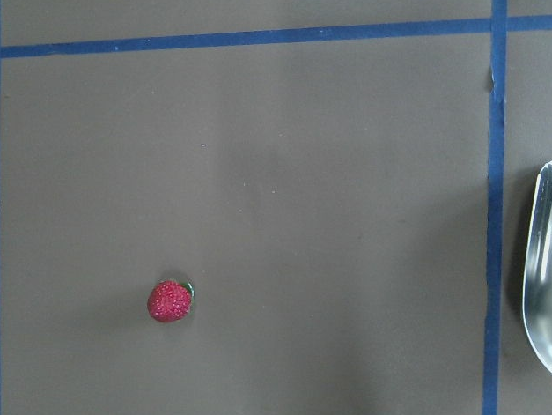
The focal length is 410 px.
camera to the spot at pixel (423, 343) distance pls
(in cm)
29.5 cm

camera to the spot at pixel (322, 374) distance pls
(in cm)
30.8 cm

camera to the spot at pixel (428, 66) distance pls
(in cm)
28.9 cm

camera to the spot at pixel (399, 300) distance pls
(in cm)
29.7 cm

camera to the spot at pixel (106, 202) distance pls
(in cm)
33.3 cm

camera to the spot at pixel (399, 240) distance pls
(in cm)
29.6 cm

